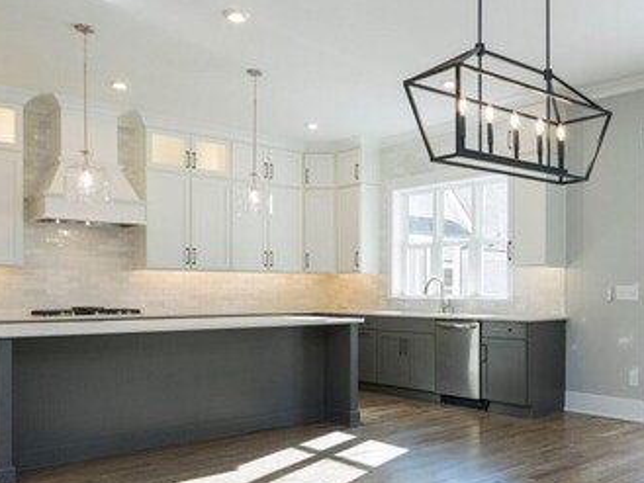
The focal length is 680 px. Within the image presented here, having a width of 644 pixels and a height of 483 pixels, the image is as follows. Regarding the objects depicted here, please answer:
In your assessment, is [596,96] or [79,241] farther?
[79,241]

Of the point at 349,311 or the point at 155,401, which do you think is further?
the point at 349,311

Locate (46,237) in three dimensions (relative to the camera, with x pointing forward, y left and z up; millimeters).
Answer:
(7078, 2598, 17)

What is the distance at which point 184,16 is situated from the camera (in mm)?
4761

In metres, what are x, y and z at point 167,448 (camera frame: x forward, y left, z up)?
(4.84, 1.04, -1.43)

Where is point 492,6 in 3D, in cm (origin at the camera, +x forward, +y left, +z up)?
(431, -109, 148)

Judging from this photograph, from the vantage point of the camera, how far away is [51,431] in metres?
4.49

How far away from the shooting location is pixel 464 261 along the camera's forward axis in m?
7.20

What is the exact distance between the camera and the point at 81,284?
725cm

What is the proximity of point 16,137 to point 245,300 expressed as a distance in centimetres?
288

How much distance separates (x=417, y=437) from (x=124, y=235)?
4.08 meters

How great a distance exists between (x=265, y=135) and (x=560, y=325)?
4.08 m

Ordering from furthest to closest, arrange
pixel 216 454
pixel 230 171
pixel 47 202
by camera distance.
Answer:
pixel 230 171 > pixel 47 202 > pixel 216 454

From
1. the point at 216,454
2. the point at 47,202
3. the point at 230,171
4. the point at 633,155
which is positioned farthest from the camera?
the point at 230,171

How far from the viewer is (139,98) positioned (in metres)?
6.83

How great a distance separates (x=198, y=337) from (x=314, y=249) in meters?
3.35

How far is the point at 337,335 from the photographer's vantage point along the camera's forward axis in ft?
18.4

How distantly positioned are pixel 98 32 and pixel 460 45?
2.53 meters

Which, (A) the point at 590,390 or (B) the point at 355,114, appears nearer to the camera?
(A) the point at 590,390

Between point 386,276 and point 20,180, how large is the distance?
380 cm

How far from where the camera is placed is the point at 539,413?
220 inches

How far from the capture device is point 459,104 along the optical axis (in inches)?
98.7

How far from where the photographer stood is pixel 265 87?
629cm
